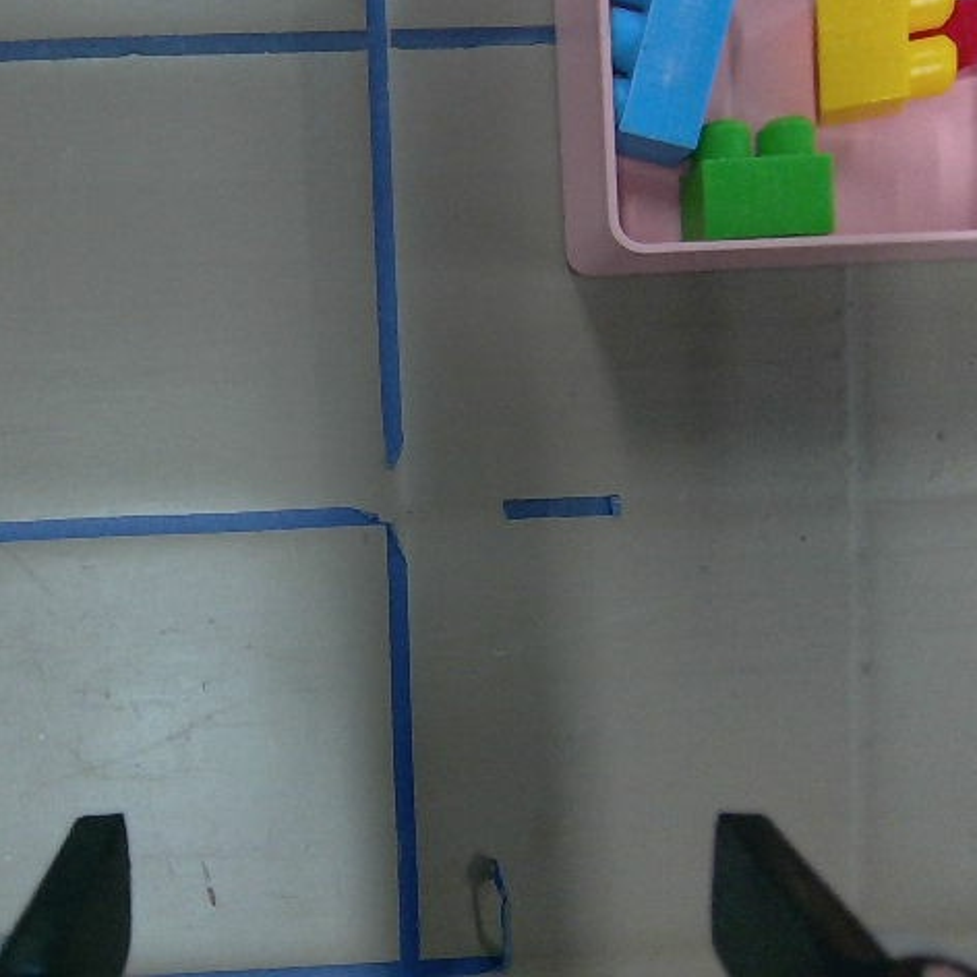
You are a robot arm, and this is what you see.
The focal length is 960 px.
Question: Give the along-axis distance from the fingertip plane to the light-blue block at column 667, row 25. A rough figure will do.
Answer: roughly 31 centimetres

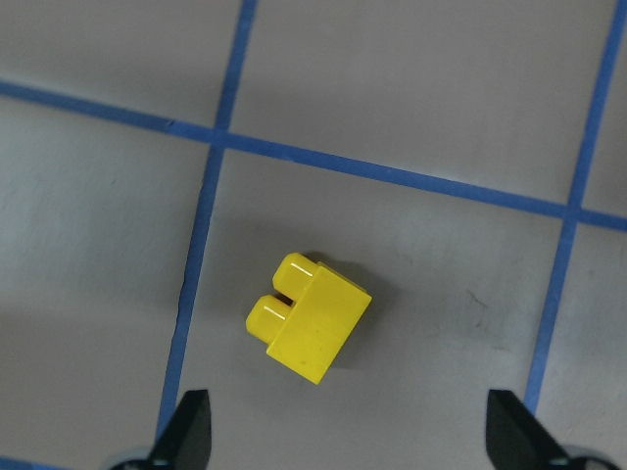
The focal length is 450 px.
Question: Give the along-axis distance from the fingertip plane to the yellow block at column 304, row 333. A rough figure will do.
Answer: roughly 11 centimetres

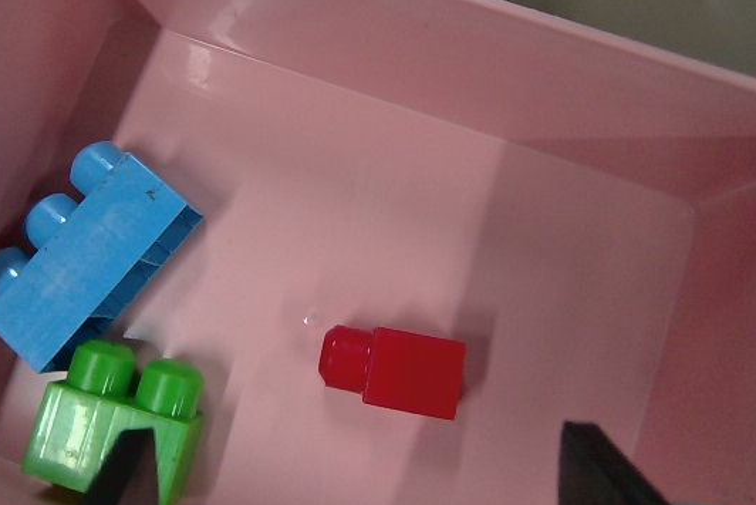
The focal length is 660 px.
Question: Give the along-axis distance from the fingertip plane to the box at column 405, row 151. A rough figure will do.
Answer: roughly 16 centimetres

